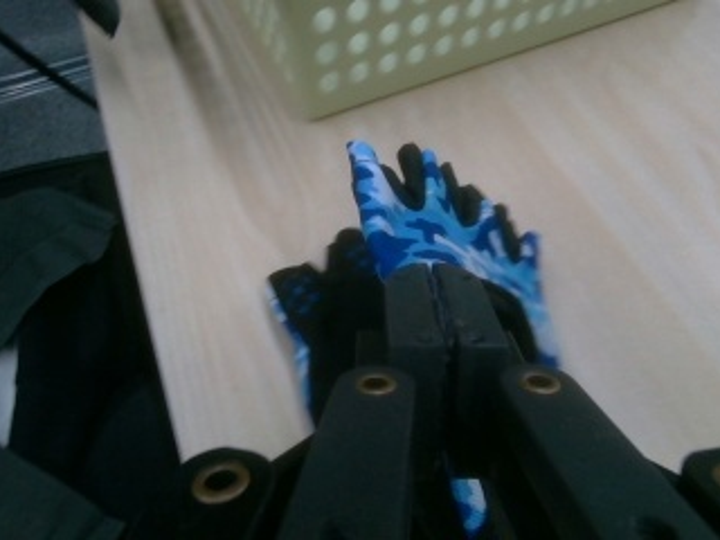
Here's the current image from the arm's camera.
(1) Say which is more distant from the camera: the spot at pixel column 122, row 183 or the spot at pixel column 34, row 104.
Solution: The spot at pixel column 34, row 104.
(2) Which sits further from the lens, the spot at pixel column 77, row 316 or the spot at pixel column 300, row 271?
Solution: The spot at pixel column 77, row 316.
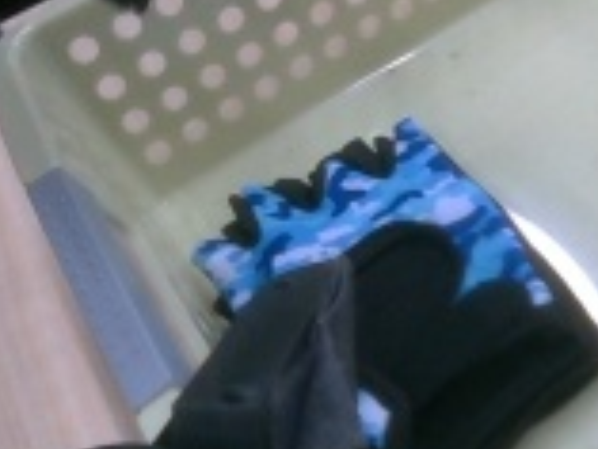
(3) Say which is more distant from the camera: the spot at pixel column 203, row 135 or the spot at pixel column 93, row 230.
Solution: The spot at pixel column 203, row 135.
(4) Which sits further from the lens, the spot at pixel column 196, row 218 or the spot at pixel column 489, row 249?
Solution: The spot at pixel column 196, row 218.
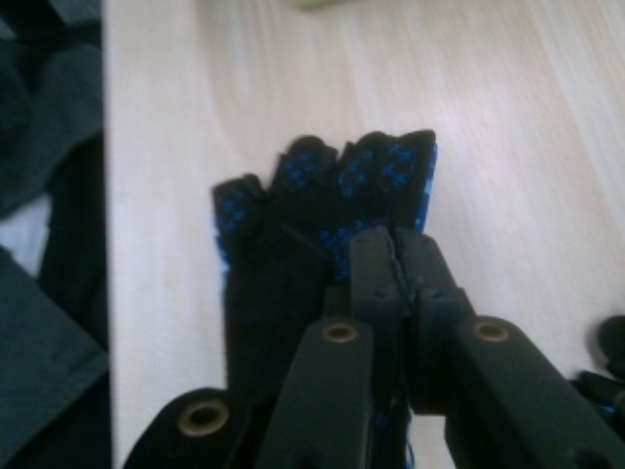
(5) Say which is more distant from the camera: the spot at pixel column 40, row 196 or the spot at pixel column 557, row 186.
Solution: The spot at pixel column 40, row 196.
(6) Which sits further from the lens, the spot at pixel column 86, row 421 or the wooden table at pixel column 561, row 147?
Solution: The spot at pixel column 86, row 421.
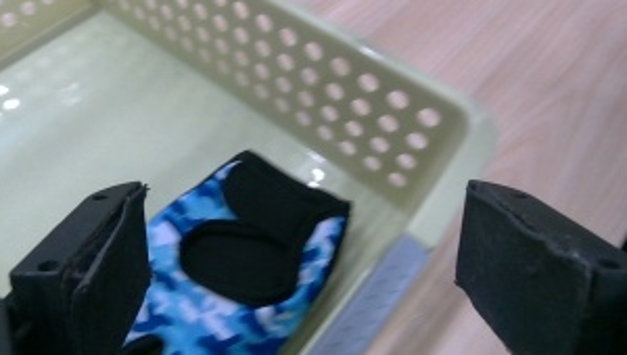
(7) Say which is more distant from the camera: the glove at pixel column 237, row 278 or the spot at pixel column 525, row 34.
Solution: The spot at pixel column 525, row 34.
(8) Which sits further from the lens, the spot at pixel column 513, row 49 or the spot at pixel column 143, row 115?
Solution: The spot at pixel column 513, row 49.
